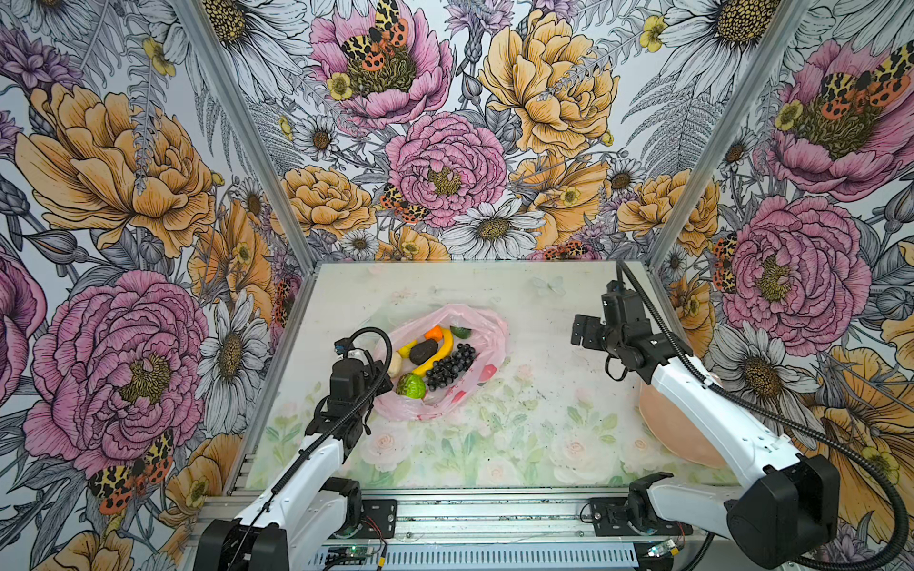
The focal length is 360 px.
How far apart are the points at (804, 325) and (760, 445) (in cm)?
45.2
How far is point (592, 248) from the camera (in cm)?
125.0
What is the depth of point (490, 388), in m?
0.947
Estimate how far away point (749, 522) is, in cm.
42.8
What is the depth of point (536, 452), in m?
0.845
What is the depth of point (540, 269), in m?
1.285
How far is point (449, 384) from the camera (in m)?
0.927
